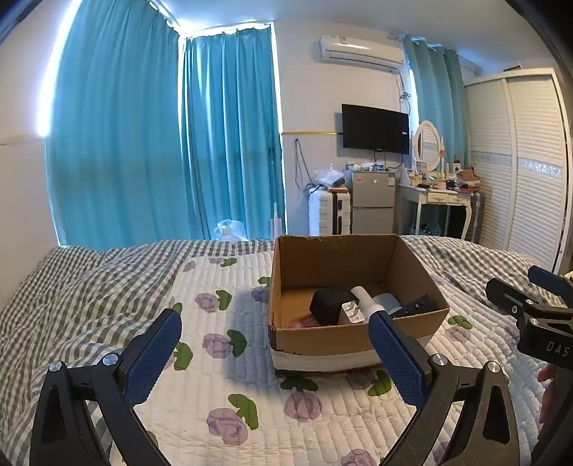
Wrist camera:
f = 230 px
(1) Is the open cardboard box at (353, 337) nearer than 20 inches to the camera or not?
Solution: Yep
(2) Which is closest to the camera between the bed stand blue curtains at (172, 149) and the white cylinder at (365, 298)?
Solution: white cylinder
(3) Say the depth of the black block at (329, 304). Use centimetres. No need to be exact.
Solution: 31
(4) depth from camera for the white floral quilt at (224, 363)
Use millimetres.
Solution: 248
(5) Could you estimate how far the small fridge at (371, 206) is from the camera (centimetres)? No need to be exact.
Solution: 181
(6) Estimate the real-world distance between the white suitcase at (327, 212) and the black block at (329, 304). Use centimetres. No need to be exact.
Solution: 152
